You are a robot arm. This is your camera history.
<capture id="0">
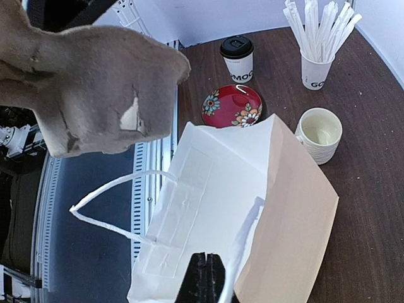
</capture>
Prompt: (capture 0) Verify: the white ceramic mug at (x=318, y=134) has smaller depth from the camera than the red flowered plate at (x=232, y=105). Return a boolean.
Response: True

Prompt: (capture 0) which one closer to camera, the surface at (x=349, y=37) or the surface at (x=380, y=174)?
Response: surface at (x=380, y=174)

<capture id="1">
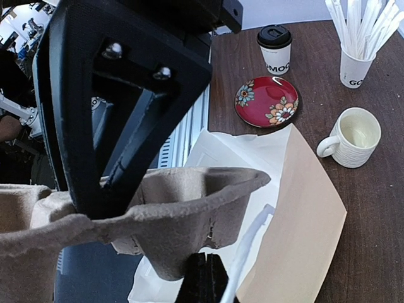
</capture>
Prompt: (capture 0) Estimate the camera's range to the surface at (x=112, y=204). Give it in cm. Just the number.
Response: 51.5

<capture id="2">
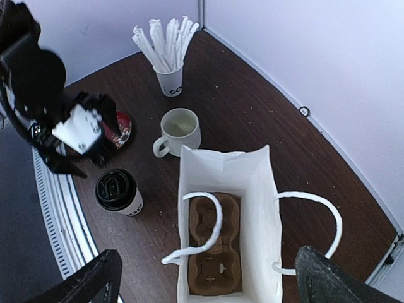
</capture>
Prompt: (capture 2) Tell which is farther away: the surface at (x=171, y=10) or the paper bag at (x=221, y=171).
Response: surface at (x=171, y=10)

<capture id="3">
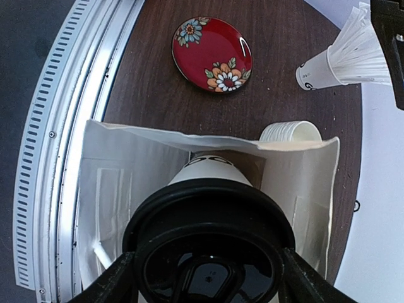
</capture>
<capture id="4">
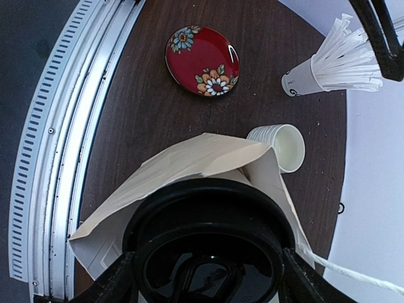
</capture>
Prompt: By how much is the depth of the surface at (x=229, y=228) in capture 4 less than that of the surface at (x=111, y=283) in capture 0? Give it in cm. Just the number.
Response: 34.4

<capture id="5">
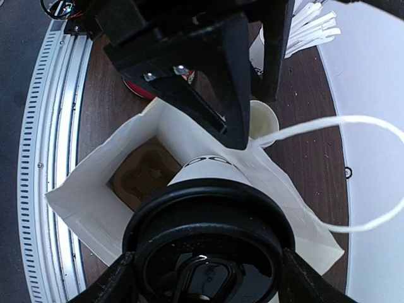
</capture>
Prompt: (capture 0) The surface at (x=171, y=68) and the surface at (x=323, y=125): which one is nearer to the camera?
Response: surface at (x=171, y=68)

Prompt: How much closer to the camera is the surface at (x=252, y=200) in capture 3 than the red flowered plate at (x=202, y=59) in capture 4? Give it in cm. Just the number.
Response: 31.2

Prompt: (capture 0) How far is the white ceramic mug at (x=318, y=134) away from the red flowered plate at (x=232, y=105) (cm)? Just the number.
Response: 23.1

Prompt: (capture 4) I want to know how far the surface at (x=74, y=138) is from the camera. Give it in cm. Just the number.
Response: 30.2

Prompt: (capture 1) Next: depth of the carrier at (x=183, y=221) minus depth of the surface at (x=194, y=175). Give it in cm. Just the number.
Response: -6.4

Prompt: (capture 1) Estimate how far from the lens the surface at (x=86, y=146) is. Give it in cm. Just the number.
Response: 6.0

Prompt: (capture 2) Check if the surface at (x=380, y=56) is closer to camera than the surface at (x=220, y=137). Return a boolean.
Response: True

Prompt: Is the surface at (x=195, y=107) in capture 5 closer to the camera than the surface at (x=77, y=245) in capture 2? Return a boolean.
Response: True

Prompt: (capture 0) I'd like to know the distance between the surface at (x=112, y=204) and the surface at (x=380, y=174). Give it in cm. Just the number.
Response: 66.4

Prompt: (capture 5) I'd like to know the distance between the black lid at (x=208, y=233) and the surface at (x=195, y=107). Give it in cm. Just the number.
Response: 6.4

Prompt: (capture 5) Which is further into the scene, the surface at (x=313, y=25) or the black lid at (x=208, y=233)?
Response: surface at (x=313, y=25)

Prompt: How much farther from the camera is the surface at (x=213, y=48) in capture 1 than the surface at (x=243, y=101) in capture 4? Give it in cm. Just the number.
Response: 22.3

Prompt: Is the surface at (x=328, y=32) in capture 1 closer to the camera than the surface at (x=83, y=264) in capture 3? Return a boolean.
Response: False

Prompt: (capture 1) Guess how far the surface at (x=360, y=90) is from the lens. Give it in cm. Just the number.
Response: 43.5

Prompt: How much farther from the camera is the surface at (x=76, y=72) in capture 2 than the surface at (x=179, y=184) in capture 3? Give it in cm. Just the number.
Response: 65.7

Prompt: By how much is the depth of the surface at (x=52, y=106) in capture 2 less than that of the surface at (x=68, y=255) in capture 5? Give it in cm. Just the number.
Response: 8.2

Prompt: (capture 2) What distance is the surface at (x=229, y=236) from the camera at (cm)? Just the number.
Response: 43.6

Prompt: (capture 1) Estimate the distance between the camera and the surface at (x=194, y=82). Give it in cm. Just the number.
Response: 8.0

